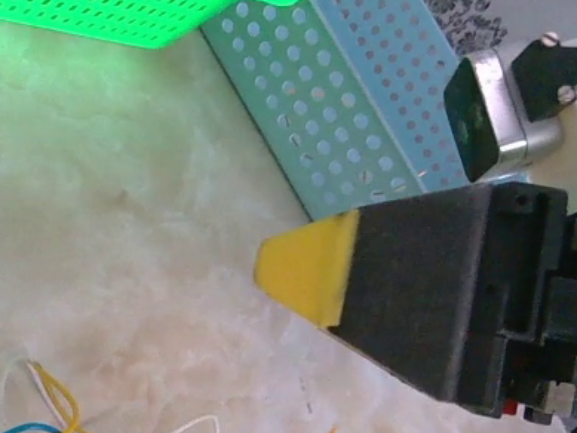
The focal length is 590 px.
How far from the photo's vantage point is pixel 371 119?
1.175ft

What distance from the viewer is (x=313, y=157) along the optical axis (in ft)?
1.275

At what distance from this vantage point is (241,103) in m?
0.411

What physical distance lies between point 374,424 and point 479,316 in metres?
0.223

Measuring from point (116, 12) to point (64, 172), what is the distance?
0.089m

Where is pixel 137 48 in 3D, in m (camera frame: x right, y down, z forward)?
(-0.091, -0.101, 0.355)

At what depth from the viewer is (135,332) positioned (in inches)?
10.22

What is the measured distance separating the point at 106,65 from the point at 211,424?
20.4cm

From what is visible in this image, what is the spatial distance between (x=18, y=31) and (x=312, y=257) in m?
0.218

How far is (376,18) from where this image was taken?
0.549 metres

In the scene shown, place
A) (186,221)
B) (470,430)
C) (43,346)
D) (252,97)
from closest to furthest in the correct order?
(43,346) → (186,221) → (252,97) → (470,430)

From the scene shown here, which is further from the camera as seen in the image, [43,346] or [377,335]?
[43,346]

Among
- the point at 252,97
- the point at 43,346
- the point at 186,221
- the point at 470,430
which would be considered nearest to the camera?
the point at 43,346

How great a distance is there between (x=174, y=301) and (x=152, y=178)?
7.1 centimetres

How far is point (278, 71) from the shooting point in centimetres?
38.5

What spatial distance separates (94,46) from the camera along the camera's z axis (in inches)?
12.90

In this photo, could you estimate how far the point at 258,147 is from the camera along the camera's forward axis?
1.317 feet

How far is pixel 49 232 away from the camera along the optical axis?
0.823ft

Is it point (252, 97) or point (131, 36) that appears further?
point (252, 97)

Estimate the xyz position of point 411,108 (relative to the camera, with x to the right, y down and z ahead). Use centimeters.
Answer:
(11.0, -9.5, 55.0)

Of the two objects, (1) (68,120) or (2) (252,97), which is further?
(2) (252,97)

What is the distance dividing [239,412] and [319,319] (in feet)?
0.478

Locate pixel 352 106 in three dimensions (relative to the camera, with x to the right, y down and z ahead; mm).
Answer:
(37, -65, 363)
